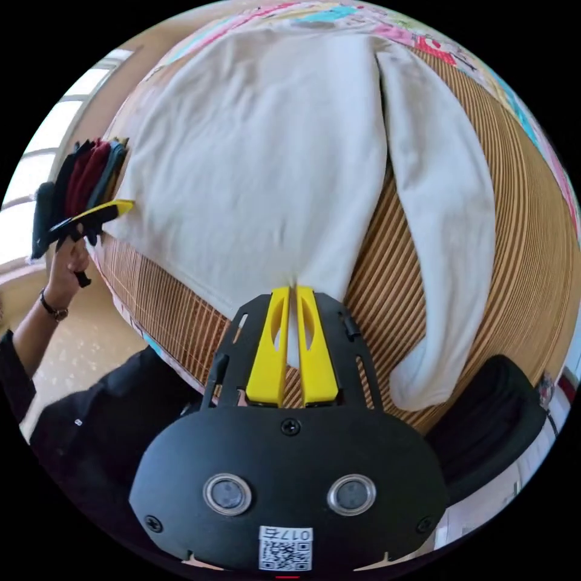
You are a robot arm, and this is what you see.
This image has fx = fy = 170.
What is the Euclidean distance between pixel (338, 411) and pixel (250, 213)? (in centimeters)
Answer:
Approx. 14.7 cm.
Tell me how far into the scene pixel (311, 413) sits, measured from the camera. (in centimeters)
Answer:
Approx. 4.8 cm.
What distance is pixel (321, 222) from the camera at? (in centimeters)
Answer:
Approx. 11.9 cm.
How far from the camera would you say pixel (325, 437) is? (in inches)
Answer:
Approx. 1.6 in.
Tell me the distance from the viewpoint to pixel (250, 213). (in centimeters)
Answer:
Approx. 13.4 cm.
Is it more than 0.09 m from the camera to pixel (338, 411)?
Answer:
Nope.
